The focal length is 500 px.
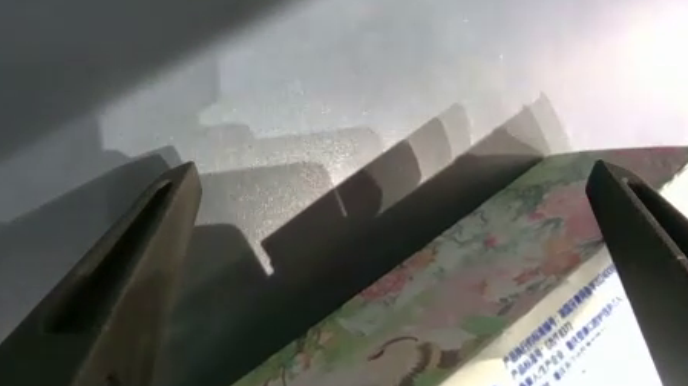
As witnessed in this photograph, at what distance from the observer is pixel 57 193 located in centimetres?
13.3

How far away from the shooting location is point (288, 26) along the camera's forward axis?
0.499ft

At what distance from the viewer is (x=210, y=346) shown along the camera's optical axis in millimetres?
148

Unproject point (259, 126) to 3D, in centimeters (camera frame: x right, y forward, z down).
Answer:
(-2.4, 14.9, -1.9)

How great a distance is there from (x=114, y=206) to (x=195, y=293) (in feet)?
0.11

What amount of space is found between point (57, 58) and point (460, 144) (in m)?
0.12

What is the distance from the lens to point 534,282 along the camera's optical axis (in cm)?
11.9

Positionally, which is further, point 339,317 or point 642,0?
point 642,0

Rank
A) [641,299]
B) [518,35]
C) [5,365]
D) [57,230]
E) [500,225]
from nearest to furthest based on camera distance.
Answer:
[5,365], [641,299], [57,230], [500,225], [518,35]

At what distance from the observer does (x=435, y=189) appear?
0.561 feet

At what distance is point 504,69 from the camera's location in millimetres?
175

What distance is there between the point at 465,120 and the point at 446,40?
2.7 centimetres

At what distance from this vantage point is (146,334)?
0.10 meters

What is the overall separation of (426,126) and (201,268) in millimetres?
84

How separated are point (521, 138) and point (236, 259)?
0.355ft

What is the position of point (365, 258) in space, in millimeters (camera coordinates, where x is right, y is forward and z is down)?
(7, 164, 21)

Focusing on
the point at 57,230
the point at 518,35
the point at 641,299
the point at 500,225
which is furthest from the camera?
the point at 518,35

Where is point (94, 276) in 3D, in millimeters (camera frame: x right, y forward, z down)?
(-44, 91, 15)

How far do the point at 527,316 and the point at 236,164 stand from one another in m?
0.09

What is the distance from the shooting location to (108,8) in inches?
5.41

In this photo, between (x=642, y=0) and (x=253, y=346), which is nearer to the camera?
(x=253, y=346)

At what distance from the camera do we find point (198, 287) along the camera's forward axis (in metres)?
0.15
